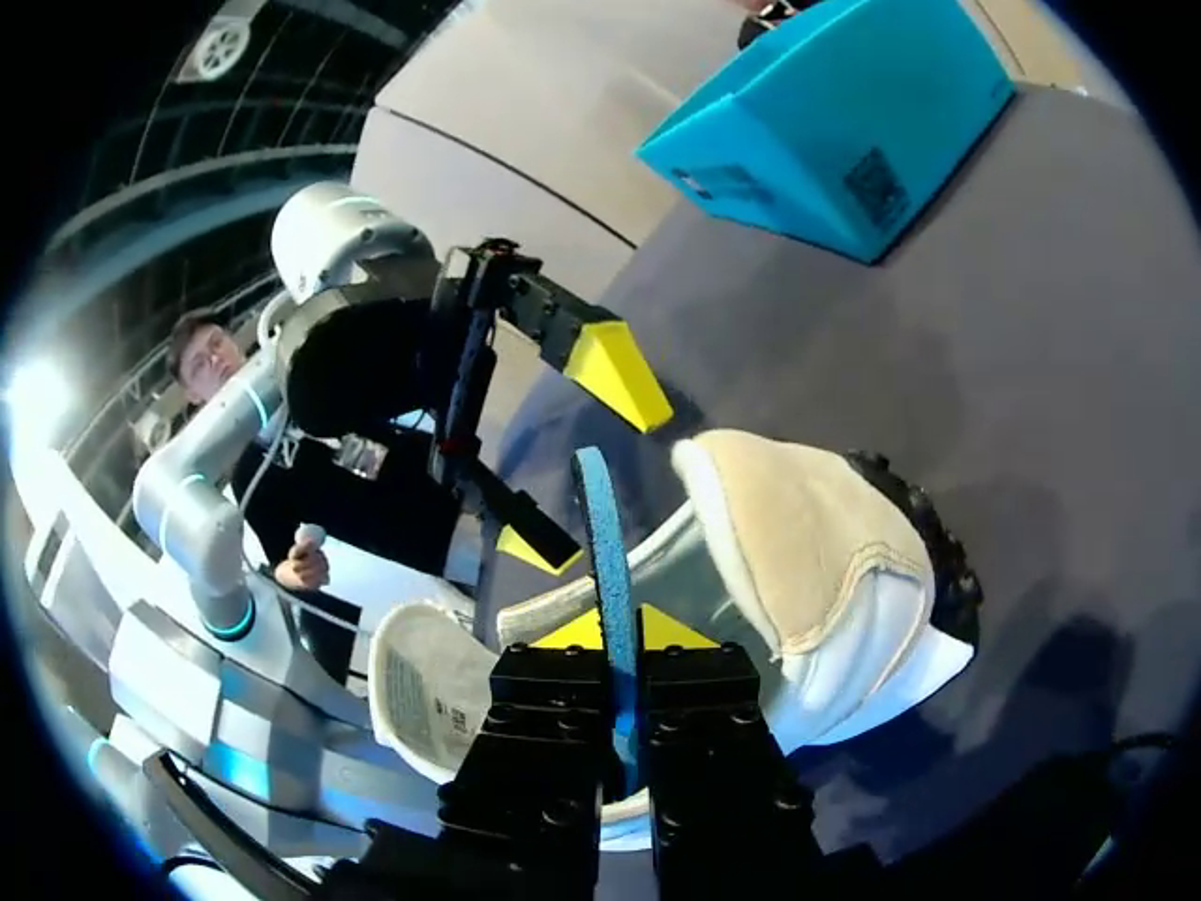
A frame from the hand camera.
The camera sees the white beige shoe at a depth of 2.7 in.
